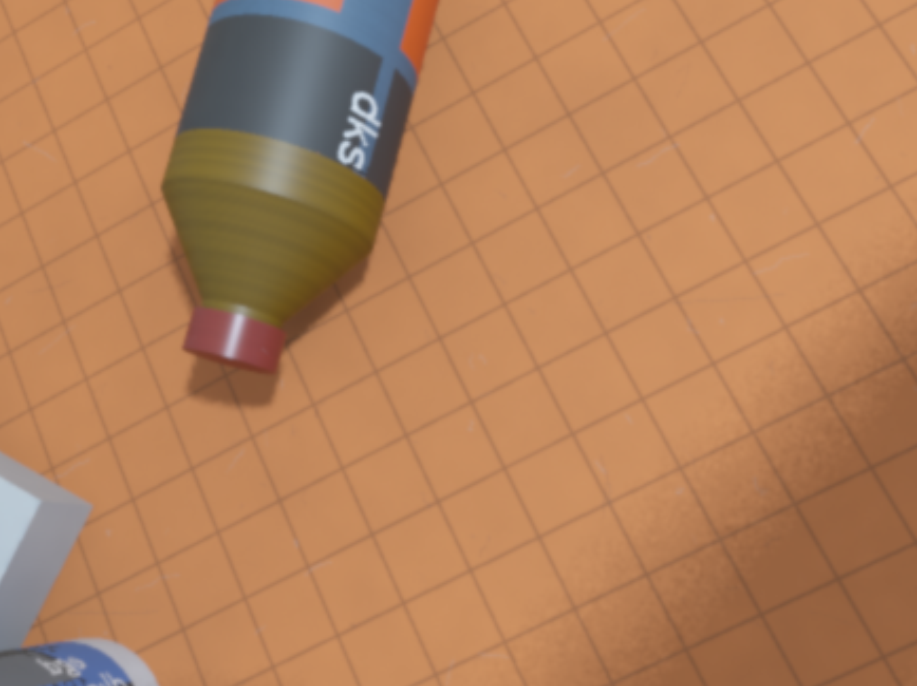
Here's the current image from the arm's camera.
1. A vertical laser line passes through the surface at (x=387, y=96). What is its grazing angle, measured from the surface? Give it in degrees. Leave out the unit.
19
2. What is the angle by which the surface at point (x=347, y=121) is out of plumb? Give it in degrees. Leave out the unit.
40
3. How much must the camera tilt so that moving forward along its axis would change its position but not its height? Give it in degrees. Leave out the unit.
74
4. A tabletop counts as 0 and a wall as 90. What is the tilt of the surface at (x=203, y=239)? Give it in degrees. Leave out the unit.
41
